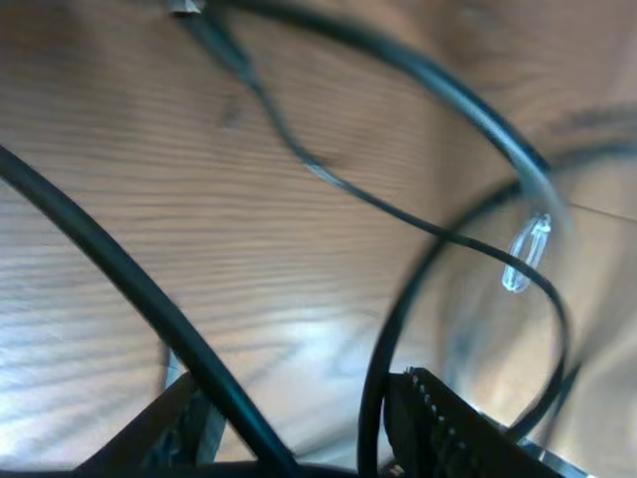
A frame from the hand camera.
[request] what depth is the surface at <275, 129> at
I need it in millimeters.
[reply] I'd say 198 millimeters.
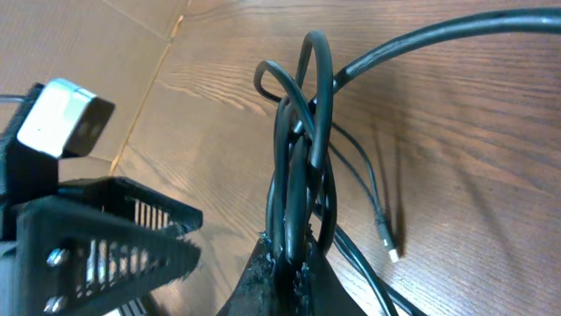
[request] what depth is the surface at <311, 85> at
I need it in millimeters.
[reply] I'd say 421 millimeters.
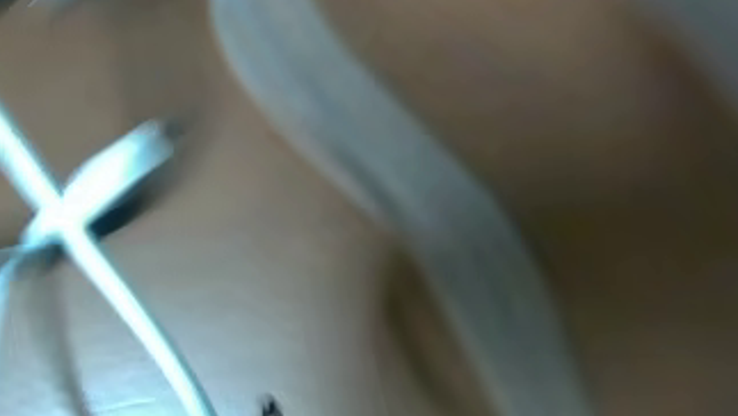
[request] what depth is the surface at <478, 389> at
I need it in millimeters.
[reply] I'd say 166 millimeters.
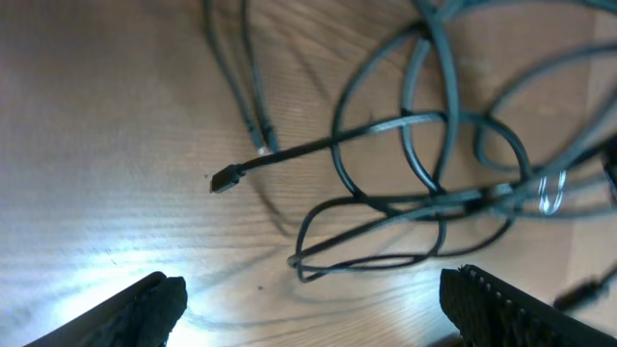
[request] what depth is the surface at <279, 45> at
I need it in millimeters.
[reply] I'd say 275 millimeters.
